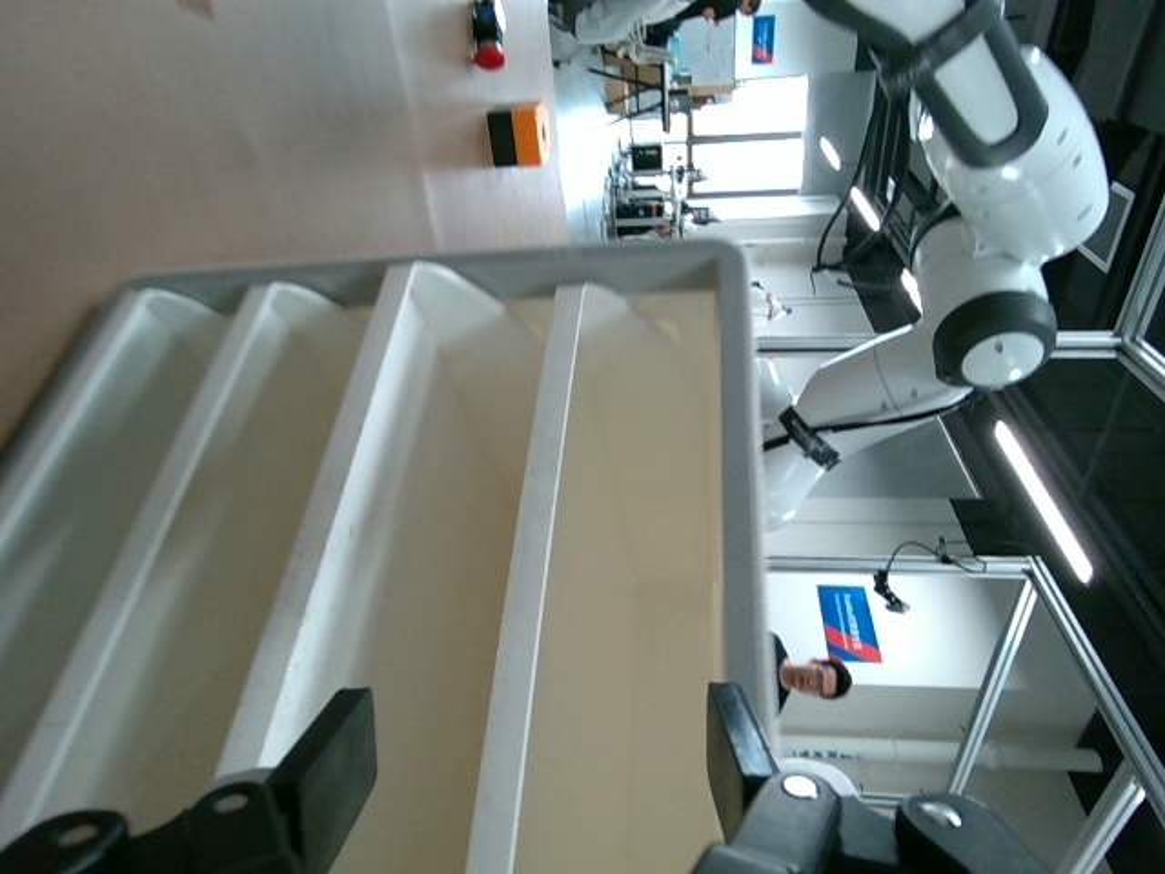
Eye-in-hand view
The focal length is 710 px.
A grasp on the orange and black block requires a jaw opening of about seventy-five millimetres.
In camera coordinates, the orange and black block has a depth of nine hundred eight millimetres.
